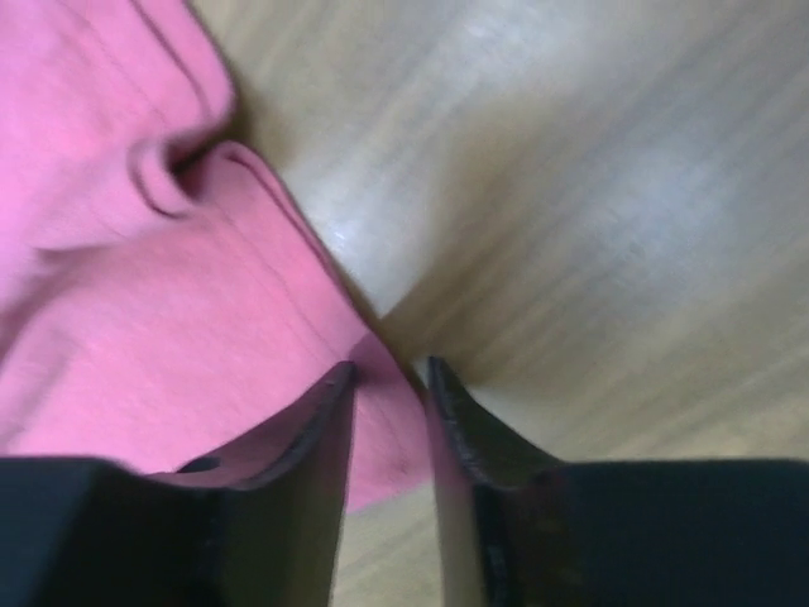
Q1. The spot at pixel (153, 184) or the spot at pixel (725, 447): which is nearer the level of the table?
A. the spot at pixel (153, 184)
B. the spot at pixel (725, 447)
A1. B.

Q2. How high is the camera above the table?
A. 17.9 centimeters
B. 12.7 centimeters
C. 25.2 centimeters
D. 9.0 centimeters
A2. B.

